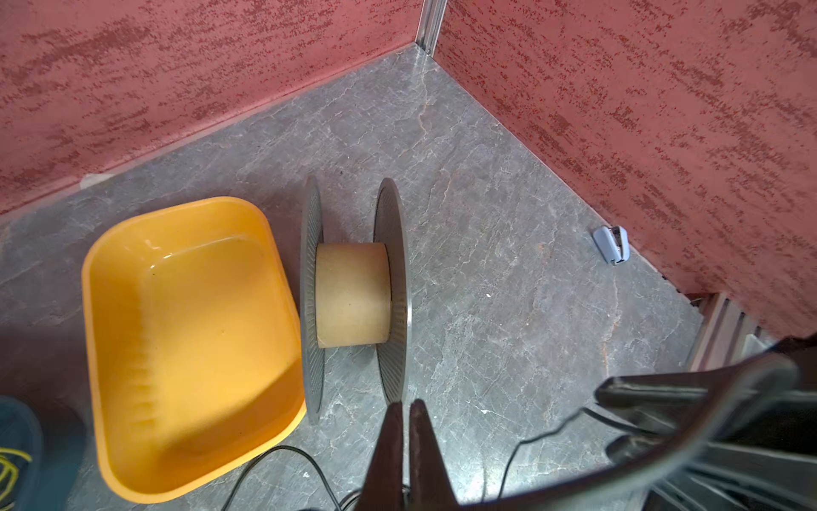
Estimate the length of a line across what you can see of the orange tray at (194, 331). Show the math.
True size ≈ 24.7 cm
Opposite edges: (179, 205), (207, 481)
Size in the image = √((207 − 179)² + (481 − 205)²) = 277 px
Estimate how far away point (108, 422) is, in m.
0.234
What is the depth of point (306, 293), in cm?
18.8
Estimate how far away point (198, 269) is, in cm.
34.4
